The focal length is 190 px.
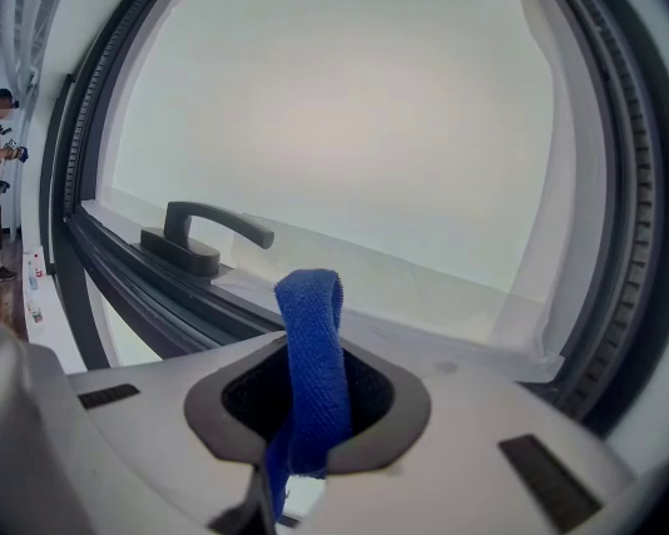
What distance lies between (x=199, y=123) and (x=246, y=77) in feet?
0.25

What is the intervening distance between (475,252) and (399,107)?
130mm

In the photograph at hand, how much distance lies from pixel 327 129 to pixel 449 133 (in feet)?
0.32

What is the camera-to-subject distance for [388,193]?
0.14 m

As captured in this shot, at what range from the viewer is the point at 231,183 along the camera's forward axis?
6.19 inches

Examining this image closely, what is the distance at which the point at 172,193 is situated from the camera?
174 mm

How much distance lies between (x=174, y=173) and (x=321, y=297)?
0.24 m

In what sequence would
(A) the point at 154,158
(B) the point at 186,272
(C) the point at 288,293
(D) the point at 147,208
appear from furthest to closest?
(D) the point at 147,208 > (A) the point at 154,158 > (B) the point at 186,272 > (C) the point at 288,293

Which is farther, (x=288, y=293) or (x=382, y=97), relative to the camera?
(x=382, y=97)

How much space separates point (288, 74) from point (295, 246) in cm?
16.7

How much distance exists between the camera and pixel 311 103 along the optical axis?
127mm

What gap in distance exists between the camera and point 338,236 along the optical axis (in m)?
0.15

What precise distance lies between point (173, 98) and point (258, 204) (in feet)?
0.75

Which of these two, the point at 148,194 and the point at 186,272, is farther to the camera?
the point at 148,194

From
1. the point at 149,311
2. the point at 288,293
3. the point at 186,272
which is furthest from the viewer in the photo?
the point at 186,272

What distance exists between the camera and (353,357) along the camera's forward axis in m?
0.07

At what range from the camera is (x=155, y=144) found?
16.3 centimetres

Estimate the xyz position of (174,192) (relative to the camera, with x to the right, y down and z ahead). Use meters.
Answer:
(-0.196, -0.089, 0.173)

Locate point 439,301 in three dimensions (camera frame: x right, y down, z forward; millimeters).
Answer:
(87, 29, 150)

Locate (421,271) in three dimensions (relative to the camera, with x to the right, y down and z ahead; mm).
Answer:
(69, 4, 147)

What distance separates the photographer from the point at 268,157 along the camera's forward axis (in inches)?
5.71

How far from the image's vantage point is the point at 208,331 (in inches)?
4.53

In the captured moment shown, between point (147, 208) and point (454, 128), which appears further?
point (147, 208)
